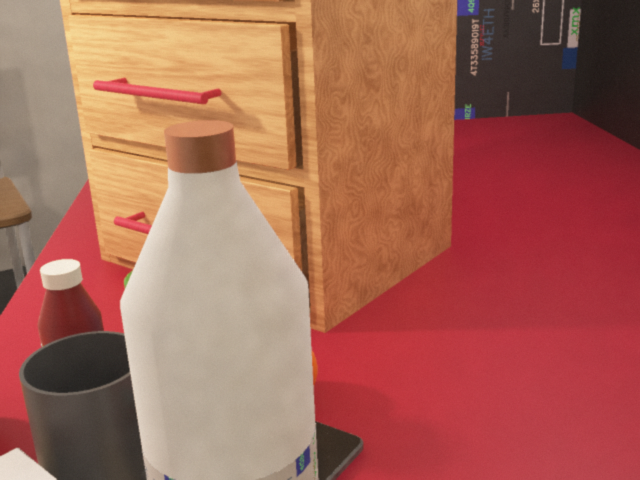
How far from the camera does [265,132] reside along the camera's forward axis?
74.3cm

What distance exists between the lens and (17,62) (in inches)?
104.36

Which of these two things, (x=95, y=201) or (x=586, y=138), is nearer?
(x=95, y=201)

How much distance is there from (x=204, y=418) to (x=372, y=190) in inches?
20.07

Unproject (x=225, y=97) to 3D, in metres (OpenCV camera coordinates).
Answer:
(-0.094, -0.141, 0.760)

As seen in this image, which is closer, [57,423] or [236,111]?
[57,423]

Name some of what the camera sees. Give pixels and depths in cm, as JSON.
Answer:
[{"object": "bottle", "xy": [218, 327], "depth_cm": 32.3}]

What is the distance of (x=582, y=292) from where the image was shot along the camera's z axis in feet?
2.826

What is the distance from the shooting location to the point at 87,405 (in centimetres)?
51.2

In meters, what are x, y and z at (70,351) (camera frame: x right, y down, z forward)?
(-0.189, 0.085, 0.583)

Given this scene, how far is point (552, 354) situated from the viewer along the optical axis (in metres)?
0.741

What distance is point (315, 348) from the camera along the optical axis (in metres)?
0.770

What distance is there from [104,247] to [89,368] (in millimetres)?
423

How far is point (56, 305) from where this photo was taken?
600 millimetres

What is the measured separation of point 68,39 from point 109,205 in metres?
0.200

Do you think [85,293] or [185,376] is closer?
[185,376]

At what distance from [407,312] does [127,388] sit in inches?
15.07

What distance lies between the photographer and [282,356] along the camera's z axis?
0.342 metres
